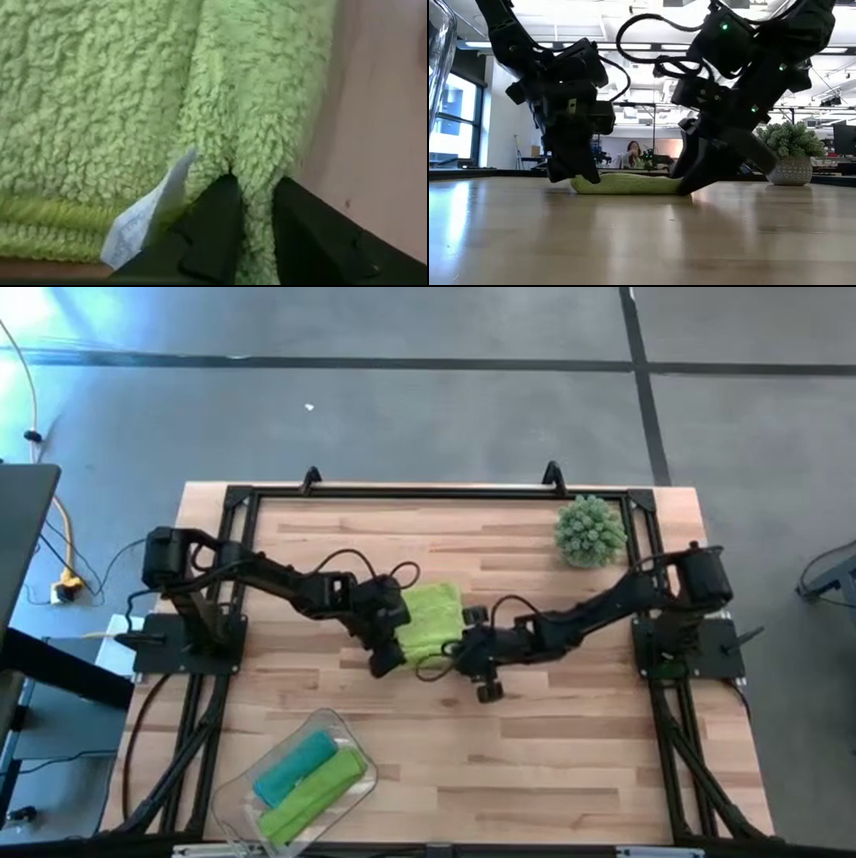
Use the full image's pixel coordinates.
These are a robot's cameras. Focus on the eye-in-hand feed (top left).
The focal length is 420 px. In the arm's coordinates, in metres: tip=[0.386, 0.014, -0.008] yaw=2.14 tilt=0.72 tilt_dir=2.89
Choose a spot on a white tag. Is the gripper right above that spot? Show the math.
White tag: at (149, 219)
Where the gripper would land: (243, 195)
Gap right in the picture: about -0.031 m
Gap up in the picture: about -0.004 m
Picture right, in the arm's axes = (cos(yaw), sin(yaw)) = (cos(2.14), sin(2.14)) = (-0.539, 0.842)
Picture up, in the arm's axes = (-sin(yaw), cos(yaw)) = (-0.842, -0.539)
Move = gap right * picture right + gap up * picture up = -0.031 * (-0.539, 0.842) + (-0.004) * (-0.842, -0.539) = (0.020, -0.024) m
New position = tip + move = (0.386, 0.014) + (0.020, -0.024) = (0.406, -0.010) m
Length of the move = sqrt(0.020^2 + (-0.024)^2) = 0.031 m
Lined up (within 0.02 m)? 0.031 >= 0.02, so no
